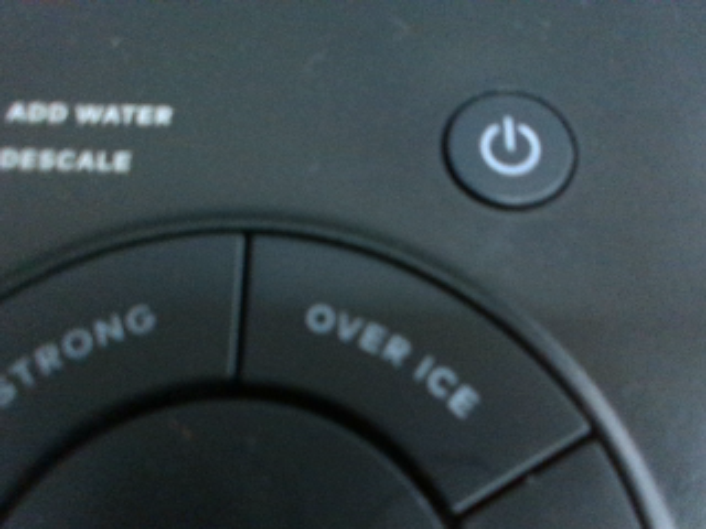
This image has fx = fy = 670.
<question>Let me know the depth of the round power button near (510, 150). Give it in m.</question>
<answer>0.063</answer>
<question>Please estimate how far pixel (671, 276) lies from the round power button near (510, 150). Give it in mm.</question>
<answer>18</answer>
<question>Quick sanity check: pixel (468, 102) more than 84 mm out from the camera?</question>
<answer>No</answer>
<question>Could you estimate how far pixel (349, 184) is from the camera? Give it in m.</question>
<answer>0.062</answer>
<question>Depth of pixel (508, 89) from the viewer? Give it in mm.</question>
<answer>66</answer>
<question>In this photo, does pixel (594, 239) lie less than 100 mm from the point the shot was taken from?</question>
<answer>Yes</answer>
